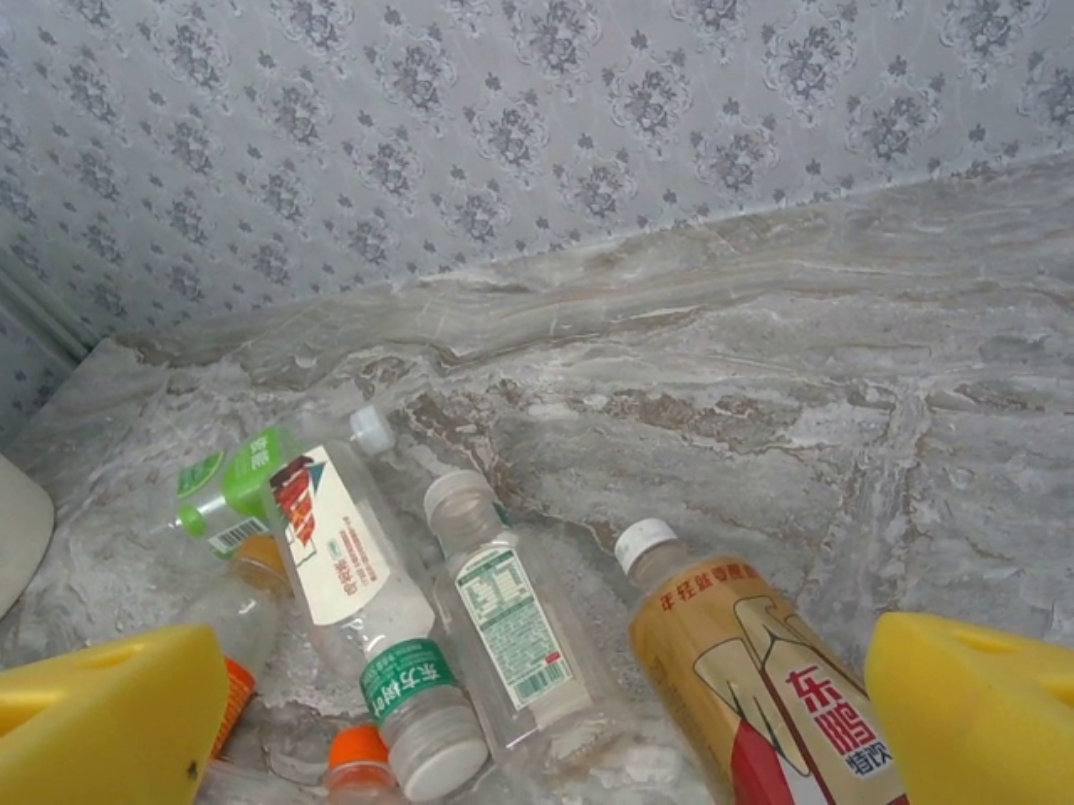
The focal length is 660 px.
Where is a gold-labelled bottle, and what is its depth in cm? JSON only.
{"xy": [777, 720], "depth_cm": 21.8}
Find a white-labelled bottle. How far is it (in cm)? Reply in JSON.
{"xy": [549, 703], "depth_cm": 25.4}
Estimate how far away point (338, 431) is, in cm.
43.7
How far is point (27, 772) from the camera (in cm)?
6.1
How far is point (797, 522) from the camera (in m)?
0.336
